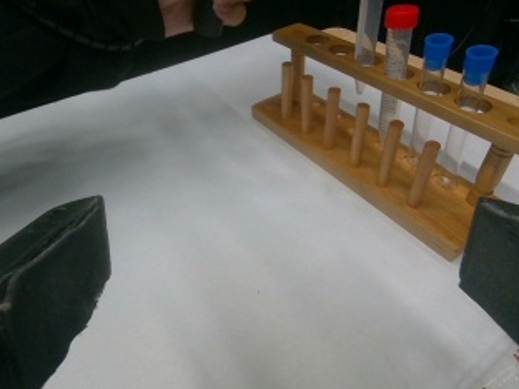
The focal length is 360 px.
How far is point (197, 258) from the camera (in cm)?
26.7
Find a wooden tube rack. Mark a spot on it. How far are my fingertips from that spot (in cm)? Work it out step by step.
Where the fingertips would meet: at (275, 217), depth ≈ 11.2 cm
Wooden tube rack: at (430, 208), depth ≈ 26.8 cm
Forward = object depth - fingertip depth = 26.8 - 11.2 = 15.6 cm
Right of the fingertips ≈ 12.8 cm
Down from the fingertips ≈ 0.5 cm
Distance = √(forward² + right² + down²) = √(15.6² + 12.8² + 0.5²) = 20.2 cm
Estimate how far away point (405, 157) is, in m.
0.313
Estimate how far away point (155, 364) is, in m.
0.213
